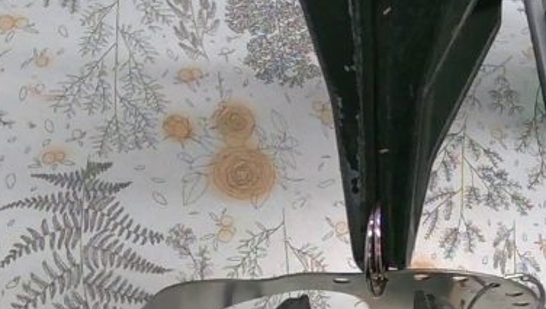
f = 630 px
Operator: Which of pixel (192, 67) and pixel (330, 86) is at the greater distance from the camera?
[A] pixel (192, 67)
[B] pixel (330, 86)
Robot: [A] pixel (192, 67)
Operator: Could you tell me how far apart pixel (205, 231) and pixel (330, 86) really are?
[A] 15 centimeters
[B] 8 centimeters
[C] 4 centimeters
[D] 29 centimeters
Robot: [D] 29 centimeters
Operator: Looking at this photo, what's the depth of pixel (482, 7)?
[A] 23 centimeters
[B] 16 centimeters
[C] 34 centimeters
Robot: [B] 16 centimeters
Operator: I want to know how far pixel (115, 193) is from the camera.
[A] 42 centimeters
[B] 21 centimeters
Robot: [A] 42 centimeters
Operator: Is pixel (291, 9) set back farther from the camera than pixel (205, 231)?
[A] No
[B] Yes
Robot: [B] Yes
